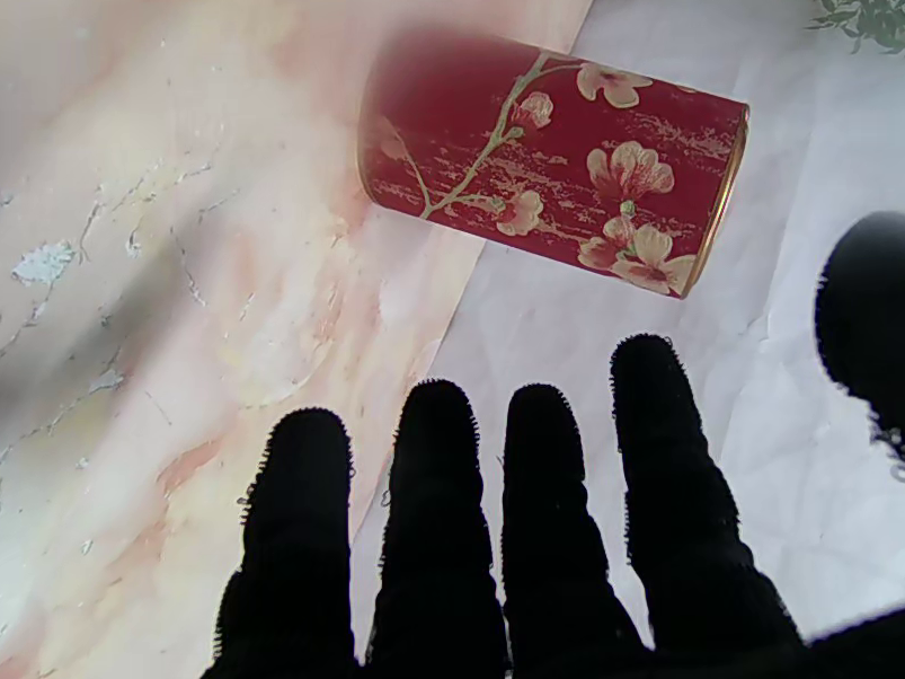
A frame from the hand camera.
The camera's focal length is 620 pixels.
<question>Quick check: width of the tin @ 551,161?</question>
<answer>95 mm</answer>
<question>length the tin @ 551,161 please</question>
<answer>184 mm</answer>
